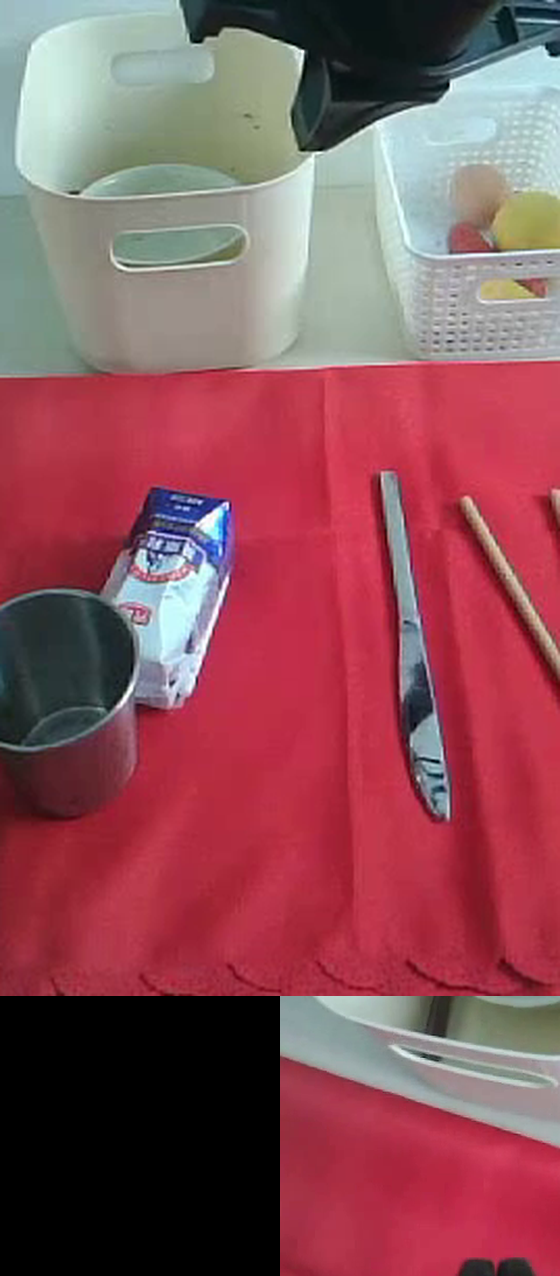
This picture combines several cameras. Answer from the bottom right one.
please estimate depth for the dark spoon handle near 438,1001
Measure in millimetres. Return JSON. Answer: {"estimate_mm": 382}
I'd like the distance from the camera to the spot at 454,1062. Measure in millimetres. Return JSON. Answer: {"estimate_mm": 326}
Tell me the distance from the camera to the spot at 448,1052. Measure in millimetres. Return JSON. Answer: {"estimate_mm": 240}
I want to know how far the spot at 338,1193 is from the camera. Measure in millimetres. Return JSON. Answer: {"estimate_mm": 375}
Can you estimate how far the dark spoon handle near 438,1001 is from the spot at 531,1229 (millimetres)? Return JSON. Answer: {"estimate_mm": 162}
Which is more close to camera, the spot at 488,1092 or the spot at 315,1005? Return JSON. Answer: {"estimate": "spot at 488,1092"}
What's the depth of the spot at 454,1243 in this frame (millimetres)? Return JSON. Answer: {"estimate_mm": 343}
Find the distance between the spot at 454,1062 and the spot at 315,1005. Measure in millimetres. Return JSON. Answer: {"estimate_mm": 143}
